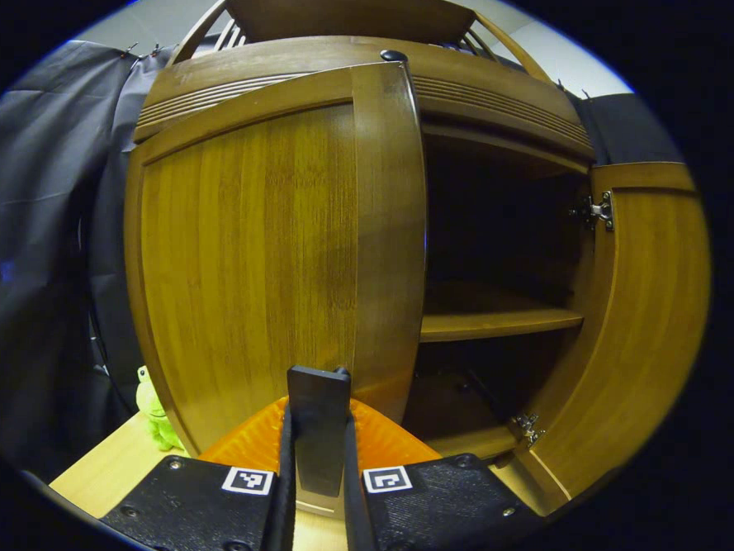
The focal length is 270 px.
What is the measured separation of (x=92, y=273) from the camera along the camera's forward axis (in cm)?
35.6

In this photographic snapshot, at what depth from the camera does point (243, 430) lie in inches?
3.29

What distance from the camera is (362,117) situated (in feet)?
0.320

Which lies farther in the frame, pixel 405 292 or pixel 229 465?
pixel 405 292

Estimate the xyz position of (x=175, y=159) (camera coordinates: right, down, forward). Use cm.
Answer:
(-11.0, -8.2, 11.4)

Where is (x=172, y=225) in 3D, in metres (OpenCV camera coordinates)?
(-0.113, -0.035, 0.122)

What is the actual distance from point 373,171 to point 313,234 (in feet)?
0.147

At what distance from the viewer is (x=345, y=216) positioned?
121 millimetres

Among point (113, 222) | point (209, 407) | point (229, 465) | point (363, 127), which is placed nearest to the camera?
point (229, 465)

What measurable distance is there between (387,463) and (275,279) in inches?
4.27

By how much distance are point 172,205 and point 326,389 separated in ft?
0.469

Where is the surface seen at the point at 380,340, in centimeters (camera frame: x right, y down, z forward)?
(0.6, 3.2, 11.3)

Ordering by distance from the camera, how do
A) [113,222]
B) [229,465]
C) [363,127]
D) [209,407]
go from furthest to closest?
[113,222] → [209,407] → [363,127] → [229,465]

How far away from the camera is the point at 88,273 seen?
13.64 inches

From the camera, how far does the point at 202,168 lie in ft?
0.376

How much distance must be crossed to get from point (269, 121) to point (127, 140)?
0.648 meters

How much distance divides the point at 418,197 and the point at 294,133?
0.237 feet

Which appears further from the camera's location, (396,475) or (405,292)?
(405,292)

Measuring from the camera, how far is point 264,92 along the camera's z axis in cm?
10.4

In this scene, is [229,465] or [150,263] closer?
[229,465]

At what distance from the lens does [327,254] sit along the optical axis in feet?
0.410

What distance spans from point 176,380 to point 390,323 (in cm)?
16.6

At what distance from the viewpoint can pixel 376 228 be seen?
10.5 centimetres
